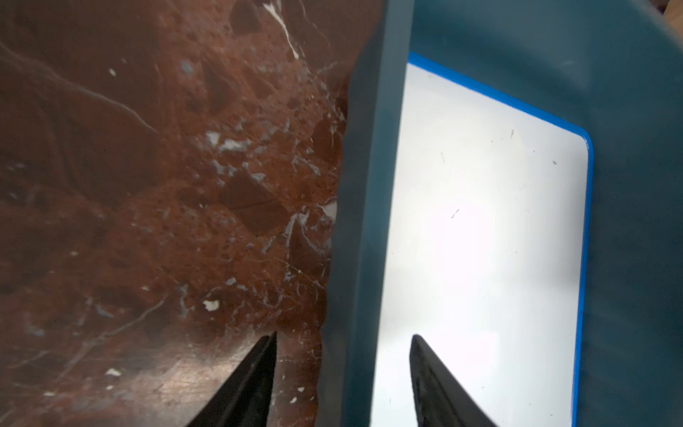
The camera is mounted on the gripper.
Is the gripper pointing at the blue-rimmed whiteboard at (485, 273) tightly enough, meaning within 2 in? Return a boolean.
False
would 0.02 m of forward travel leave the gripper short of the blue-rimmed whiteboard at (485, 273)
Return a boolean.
True
